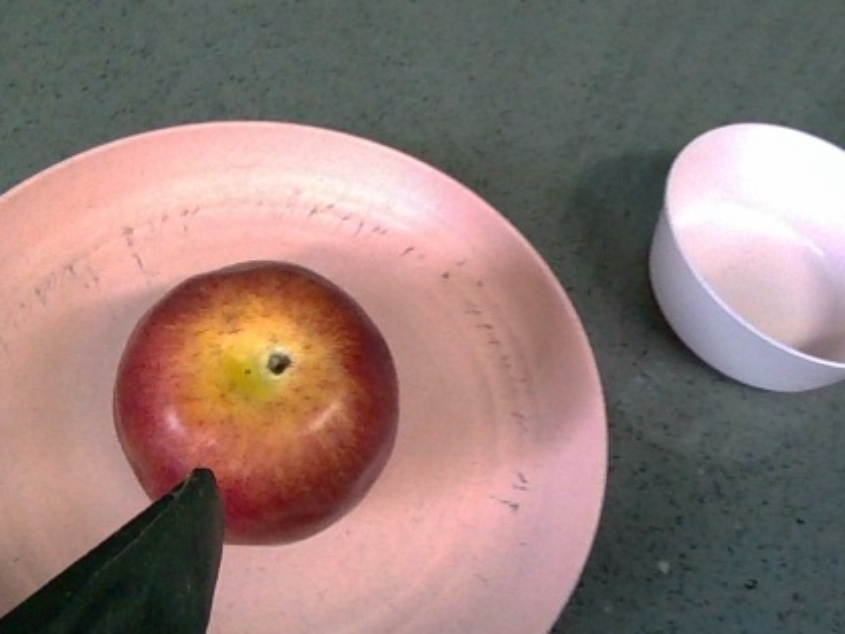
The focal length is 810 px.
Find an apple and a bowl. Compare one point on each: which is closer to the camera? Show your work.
Apple: at (255, 378), depth ≈ 19.9 cm
Bowl: at (795, 271), depth ≈ 35.8 cm
Depths: 19.9 < 35.8
Closer to the camera: apple
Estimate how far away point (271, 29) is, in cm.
37.7
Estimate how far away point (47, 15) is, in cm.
35.2
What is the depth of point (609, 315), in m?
0.328
